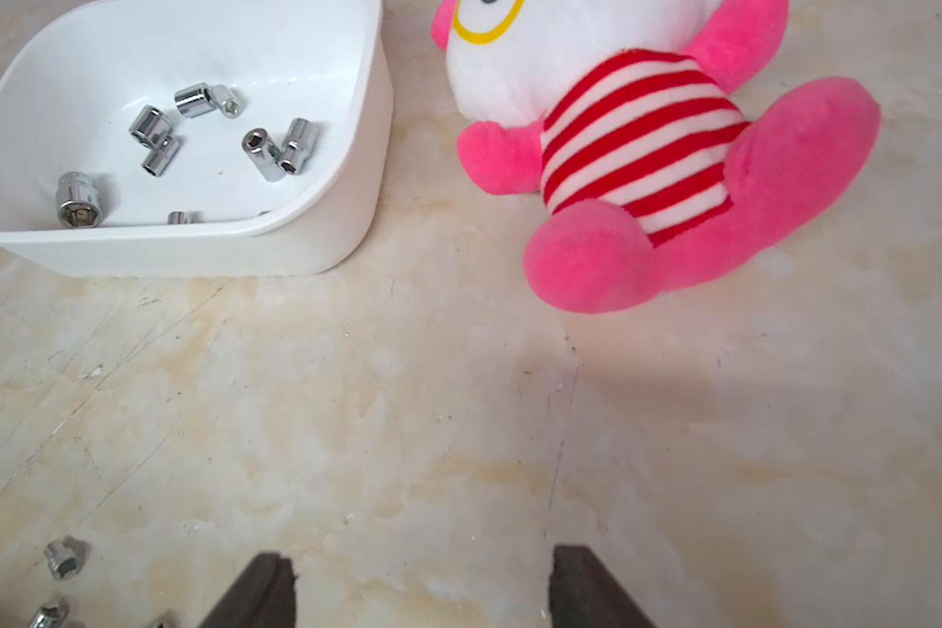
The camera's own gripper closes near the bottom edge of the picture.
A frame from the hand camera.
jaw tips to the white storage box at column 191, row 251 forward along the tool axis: 16.5 centimetres
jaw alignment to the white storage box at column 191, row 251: left: 10.9 centimetres and up: 0.0 centimetres
